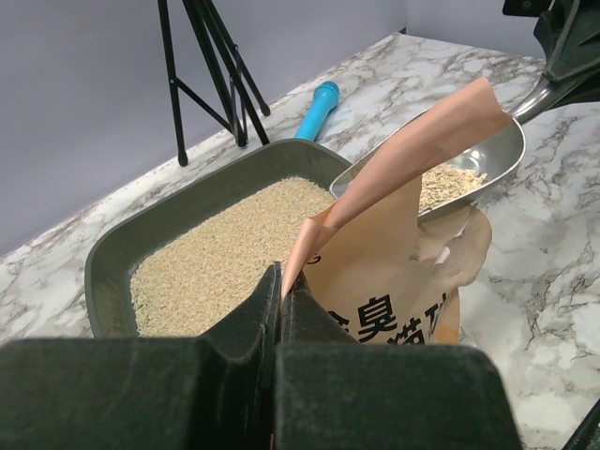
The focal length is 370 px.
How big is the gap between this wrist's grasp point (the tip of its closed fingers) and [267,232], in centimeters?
36.1

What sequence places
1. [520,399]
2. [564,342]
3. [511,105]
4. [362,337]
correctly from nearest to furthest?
[362,337] < [520,399] < [564,342] < [511,105]

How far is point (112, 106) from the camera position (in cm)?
61.9

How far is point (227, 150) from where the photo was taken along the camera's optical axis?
0.694 m

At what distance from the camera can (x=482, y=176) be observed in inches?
10.71

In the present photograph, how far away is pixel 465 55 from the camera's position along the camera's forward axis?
750mm

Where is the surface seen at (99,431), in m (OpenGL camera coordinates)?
(-0.016, -0.016, -0.029)

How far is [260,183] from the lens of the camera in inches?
22.66

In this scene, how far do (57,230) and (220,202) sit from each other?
0.316 metres

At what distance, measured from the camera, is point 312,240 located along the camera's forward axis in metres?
0.119

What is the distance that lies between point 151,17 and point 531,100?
0.584 m

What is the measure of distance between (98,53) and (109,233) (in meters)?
0.302

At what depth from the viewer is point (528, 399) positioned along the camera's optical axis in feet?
1.021

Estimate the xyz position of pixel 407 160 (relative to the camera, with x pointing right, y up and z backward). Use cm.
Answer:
(3.2, 2.1, -11.4)

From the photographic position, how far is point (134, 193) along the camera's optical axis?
26.12 inches

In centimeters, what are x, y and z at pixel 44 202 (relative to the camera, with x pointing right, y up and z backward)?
(-44.4, 4.7, -62.5)

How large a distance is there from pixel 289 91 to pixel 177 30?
0.277 m

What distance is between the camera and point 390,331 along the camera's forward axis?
18.3 cm

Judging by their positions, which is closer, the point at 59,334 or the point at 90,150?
the point at 59,334

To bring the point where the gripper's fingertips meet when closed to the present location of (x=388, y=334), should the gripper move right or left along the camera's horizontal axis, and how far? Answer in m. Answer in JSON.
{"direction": "right", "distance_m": 0.050}

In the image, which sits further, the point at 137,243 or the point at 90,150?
the point at 90,150

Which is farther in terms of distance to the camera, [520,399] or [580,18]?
[520,399]

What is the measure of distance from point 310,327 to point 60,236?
0.678 metres

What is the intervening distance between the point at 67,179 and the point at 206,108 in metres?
0.272

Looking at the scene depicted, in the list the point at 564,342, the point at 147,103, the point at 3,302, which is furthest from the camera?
the point at 147,103

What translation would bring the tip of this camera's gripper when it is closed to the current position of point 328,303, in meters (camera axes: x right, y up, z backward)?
(0.018, -0.014, -0.015)

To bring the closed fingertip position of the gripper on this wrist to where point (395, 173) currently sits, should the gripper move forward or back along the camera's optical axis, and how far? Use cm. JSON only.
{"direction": "back", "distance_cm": 3.2}
